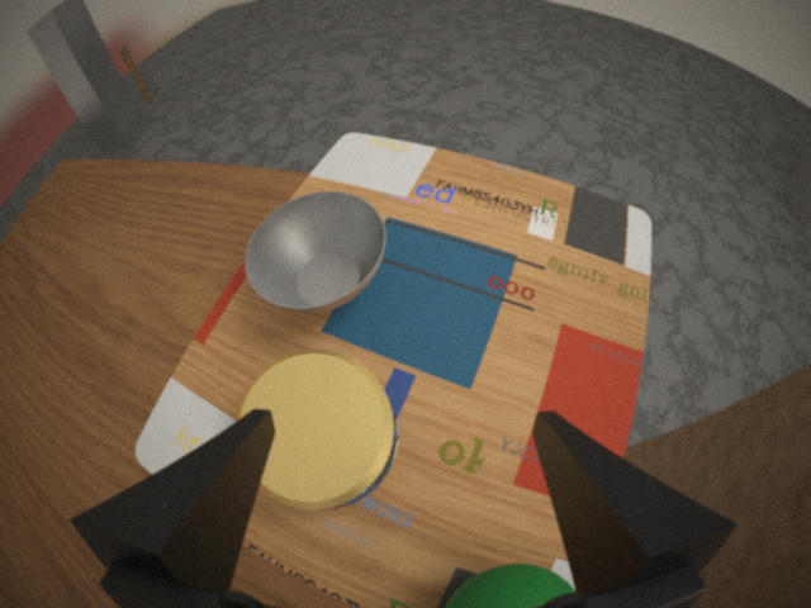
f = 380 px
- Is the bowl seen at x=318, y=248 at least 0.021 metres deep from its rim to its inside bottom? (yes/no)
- Yes
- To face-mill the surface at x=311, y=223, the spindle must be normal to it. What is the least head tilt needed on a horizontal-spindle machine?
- 30 degrees
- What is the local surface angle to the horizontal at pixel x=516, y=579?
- 64 degrees
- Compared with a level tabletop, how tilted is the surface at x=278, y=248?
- 60 degrees
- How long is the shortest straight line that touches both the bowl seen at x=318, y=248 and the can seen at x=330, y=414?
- 0.022 metres
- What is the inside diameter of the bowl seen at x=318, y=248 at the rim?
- 0.088 metres
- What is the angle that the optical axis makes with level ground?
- 61 degrees
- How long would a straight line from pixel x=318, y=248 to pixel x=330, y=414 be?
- 0.131 metres
